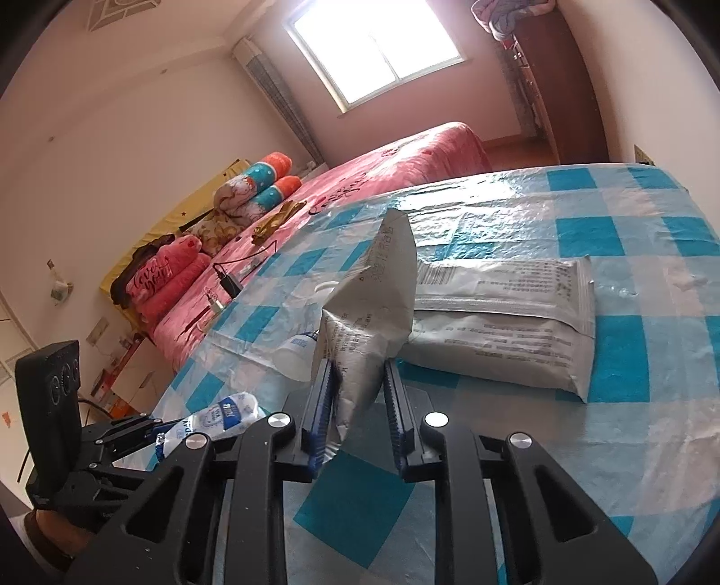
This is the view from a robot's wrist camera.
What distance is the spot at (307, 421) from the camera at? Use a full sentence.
The spot at (307, 421) appears at a camera distance of 0.080 m.
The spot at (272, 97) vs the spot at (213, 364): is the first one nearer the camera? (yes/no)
No
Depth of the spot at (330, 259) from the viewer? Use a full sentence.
Measured from the camera, the spot at (330, 259) is 0.348 m away.
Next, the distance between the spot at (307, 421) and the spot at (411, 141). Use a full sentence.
From the spot at (307, 421) to the spot at (411, 141) it is 1.530 m.
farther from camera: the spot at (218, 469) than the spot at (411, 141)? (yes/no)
No
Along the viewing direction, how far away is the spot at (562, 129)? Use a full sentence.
Looking through the camera, the spot at (562, 129) is about 0.921 m away.
